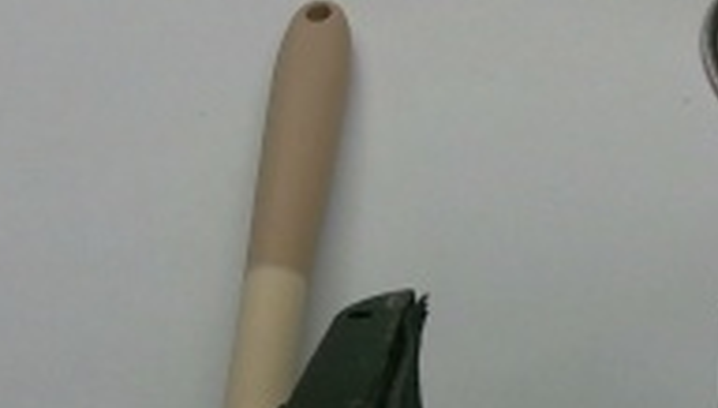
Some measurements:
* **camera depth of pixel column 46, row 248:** 22.6 cm
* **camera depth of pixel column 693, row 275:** 19.3 cm
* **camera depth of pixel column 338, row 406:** 7.7 cm
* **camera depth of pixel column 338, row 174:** 23.2 cm
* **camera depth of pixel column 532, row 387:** 17.5 cm
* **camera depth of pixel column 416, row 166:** 23.0 cm
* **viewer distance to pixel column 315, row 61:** 25.9 cm
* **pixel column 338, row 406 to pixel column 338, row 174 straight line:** 15.7 cm
